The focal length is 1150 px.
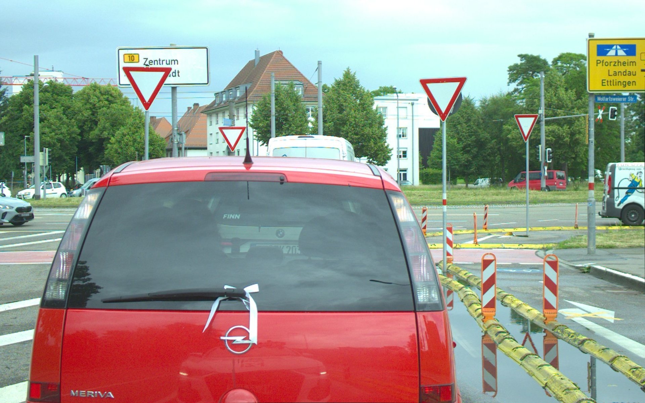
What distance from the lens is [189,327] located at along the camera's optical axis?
391 centimetres

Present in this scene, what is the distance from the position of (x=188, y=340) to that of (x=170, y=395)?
0.65 feet

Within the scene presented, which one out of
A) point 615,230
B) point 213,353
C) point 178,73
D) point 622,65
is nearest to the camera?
point 213,353

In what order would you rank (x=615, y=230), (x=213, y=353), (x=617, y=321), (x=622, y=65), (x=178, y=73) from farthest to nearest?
(x=615, y=230) > (x=622, y=65) > (x=178, y=73) > (x=617, y=321) > (x=213, y=353)

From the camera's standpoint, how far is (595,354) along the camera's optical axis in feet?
33.5

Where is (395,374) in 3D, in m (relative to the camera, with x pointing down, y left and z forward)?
(0.61, -0.26, 3.96)

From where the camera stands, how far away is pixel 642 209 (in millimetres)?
34672

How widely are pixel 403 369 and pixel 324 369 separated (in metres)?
0.29

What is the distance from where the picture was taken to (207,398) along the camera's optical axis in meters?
3.91

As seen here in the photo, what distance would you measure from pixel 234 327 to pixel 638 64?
67.7ft

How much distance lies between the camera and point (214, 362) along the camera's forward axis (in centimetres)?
387

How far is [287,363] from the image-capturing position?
3.88 m

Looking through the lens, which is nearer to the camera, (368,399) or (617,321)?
(368,399)

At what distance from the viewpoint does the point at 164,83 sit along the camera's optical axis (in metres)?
19.0

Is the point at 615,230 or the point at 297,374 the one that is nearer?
the point at 297,374

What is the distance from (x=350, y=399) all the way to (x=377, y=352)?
19cm

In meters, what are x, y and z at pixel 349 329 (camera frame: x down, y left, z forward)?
(0.45, -0.10, 3.98)

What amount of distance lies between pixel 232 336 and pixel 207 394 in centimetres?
22

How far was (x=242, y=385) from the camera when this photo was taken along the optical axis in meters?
3.88

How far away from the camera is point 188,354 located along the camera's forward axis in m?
3.93

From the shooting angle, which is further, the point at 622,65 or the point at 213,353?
the point at 622,65

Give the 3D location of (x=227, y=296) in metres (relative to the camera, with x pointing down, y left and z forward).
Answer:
(0.34, 0.32, 3.96)

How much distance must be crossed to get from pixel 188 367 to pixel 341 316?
21.6 inches
